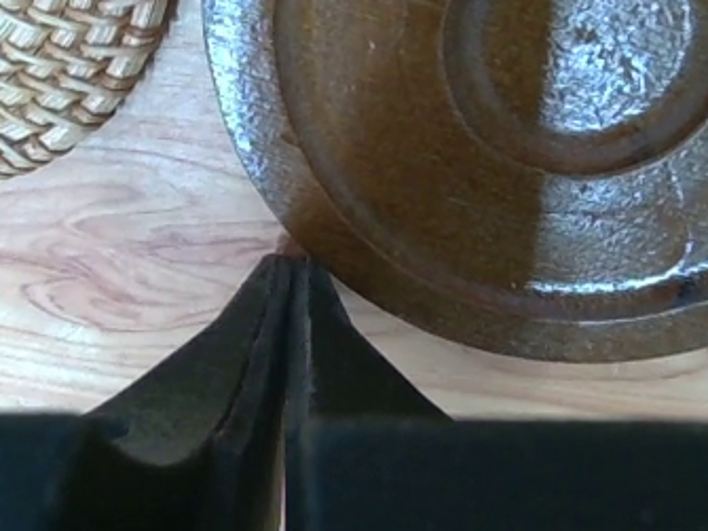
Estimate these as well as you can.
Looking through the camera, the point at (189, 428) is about eight centimetres away.
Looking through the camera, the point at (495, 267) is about fourteen centimetres away.
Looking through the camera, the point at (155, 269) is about sixteen centimetres away.
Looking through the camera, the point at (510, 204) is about thirteen centimetres away.
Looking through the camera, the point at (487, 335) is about fifteen centimetres away.
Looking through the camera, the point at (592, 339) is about fourteen centimetres away.
